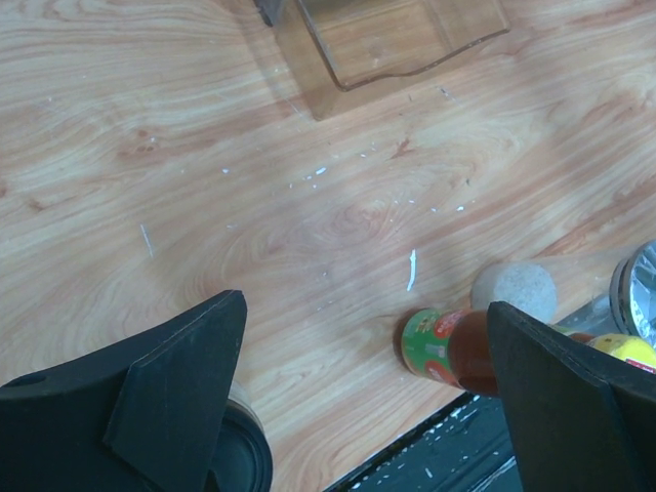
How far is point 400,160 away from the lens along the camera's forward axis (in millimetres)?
363

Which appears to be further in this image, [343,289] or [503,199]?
[503,199]

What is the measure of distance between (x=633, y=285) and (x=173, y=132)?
0.30 metres

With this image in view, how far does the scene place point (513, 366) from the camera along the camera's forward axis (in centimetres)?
11.6

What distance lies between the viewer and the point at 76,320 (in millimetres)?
286

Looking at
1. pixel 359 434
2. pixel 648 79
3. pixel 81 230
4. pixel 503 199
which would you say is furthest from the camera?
pixel 648 79

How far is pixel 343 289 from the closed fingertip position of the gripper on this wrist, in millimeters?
189

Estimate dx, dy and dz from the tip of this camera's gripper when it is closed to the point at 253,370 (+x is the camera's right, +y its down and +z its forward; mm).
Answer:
(-63, 67, 163)

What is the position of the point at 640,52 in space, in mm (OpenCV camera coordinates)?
(349, -216, 464)

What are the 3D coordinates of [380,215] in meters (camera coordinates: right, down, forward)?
(0.043, -0.024, 0.352)

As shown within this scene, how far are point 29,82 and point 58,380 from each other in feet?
0.95

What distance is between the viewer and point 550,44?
427mm

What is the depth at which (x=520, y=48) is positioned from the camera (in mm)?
414

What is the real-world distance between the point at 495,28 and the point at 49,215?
14.72 inches

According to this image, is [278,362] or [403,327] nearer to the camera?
[278,362]

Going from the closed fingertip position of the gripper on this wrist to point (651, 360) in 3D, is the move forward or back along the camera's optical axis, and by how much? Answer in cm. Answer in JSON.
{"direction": "forward", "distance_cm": 2.0}

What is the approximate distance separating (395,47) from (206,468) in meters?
0.35

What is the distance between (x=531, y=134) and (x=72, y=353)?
0.41 meters

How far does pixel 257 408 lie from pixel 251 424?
0.347 ft

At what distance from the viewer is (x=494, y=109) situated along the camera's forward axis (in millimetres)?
396

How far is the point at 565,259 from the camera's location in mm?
382

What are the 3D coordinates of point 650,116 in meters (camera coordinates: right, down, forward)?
(0.357, -0.144, 0.458)

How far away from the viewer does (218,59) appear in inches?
13.02

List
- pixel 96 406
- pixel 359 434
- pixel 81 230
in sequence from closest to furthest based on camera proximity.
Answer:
pixel 96 406 < pixel 81 230 < pixel 359 434

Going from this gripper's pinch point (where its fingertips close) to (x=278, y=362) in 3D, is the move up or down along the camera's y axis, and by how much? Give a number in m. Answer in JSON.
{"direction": "down", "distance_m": 0.063}

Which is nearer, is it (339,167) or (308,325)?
(308,325)

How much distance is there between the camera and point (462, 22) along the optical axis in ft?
1.31
